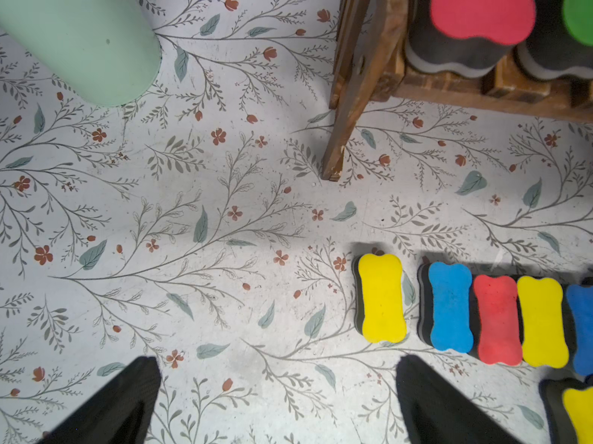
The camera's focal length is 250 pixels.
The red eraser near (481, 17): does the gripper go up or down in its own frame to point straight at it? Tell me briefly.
Shift up.
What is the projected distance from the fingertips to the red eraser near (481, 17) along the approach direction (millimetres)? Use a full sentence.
In the gripper's forward direction, the gap from the tips to the red eraser near (481, 17) measures 52 millimetres.
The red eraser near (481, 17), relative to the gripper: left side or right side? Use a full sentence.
The lateral correction needed for the red eraser near (481, 17) is to the right.
